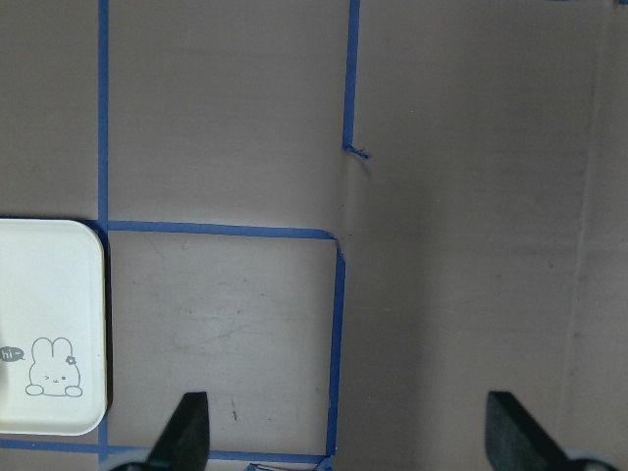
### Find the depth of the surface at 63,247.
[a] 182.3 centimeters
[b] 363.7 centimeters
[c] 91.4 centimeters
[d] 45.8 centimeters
d

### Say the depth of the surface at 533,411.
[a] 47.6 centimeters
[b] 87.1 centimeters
a

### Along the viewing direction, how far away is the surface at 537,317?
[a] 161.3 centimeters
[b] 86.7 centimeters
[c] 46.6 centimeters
c

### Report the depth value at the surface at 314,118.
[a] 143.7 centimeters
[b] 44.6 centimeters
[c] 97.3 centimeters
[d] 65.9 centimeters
b

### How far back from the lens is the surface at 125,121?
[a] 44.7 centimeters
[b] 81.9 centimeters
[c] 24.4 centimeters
a

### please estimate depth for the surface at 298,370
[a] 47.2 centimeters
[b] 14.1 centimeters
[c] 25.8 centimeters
a

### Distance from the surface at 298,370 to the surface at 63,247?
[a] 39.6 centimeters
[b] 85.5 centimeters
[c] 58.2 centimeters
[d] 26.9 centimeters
d

